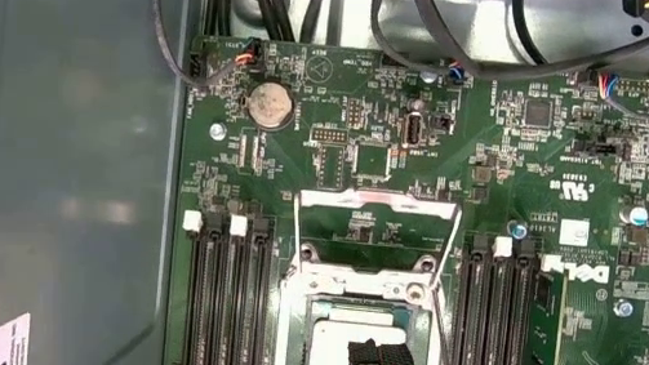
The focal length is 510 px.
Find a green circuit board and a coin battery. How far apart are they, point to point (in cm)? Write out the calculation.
Green circuit board: pixel (516, 173), depth ≈ 23.5 cm
Coin battery: pixel (271, 102), depth ≈ 23.1 cm
Difference in the image plane ≈ 11.7 cm
Depth difference = 23.5 - 23.1 = 0.4 cm
Straight-line distance = √(difference in the image plane² + depth difference²) = √(11.7² + 0.4²) = 11.7 cm
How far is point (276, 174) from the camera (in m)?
0.237
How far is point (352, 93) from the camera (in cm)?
23.6
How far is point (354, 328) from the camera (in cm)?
23.0
